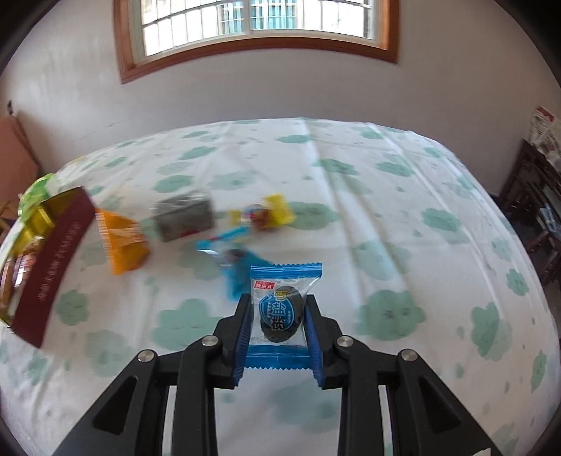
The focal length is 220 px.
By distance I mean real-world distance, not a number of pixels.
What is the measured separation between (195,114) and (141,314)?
118.2 centimetres

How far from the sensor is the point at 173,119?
0.993 m

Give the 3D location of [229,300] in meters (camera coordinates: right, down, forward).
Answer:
(-0.037, 0.045, 0.162)

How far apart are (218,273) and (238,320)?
9.5 cm

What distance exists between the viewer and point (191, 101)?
92.6 cm

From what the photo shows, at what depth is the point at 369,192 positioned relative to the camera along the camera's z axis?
252 millimetres

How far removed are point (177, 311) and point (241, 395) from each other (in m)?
0.082

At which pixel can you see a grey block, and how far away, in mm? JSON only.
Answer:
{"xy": [184, 219], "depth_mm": 192}

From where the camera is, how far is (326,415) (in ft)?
0.336

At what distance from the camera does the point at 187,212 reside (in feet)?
0.616

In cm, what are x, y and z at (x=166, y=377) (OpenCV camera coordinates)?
(-4.1, 5.1, 6.1)

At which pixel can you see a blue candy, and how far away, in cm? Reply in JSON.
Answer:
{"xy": [235, 260], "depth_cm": 15.8}

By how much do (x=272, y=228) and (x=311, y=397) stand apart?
0.154 metres

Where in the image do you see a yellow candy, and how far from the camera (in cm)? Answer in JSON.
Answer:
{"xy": [270, 213], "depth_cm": 19.5}

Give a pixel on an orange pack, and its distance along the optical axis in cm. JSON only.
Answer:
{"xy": [123, 242], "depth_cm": 16.4}

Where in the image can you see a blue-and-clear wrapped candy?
[282,308]

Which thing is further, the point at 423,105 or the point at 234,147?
the point at 423,105

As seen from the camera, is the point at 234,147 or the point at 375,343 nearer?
the point at 375,343

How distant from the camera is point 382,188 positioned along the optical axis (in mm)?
259

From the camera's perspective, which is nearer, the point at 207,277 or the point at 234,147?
the point at 207,277

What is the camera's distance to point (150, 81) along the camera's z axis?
2.616 ft

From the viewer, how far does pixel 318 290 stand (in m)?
0.165
